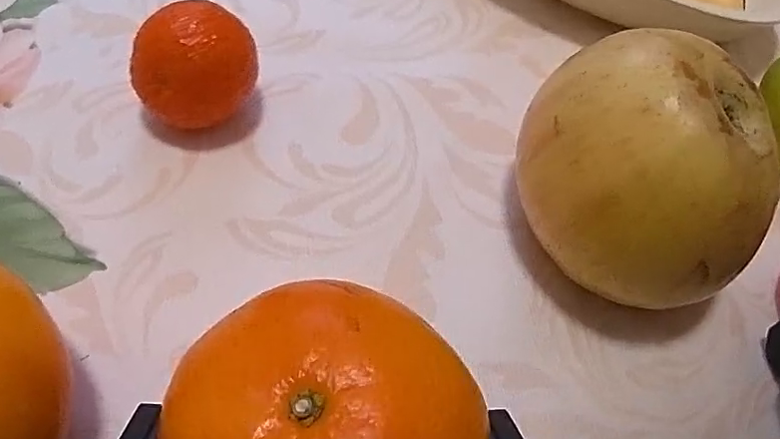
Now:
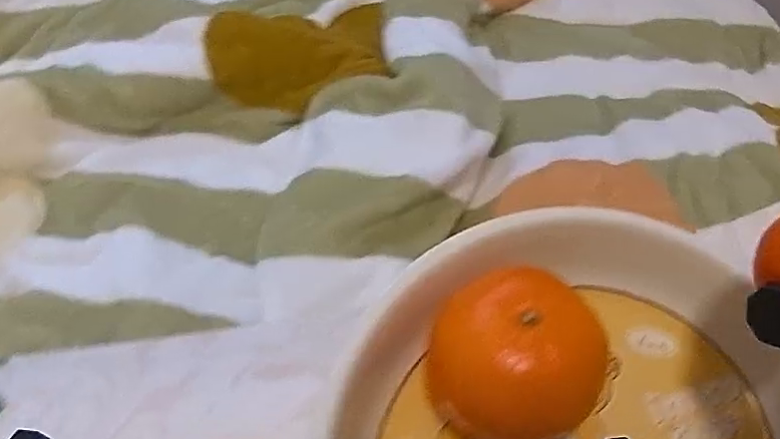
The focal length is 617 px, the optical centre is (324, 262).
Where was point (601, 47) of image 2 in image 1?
out of view
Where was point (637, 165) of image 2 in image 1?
out of view
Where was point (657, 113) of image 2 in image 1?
out of view
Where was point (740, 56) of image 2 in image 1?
out of view
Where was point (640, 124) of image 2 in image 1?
out of view
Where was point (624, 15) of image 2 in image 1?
out of view
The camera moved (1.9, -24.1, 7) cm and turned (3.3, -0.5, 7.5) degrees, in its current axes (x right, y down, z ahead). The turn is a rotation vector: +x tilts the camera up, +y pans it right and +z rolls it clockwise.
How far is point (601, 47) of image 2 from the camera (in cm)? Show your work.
In image 1: out of view, so can't triangulate
Depth ≈ 62.1 cm
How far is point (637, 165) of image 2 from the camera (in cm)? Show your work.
In image 1: out of view, so can't triangulate
Depth ≈ 47.1 cm
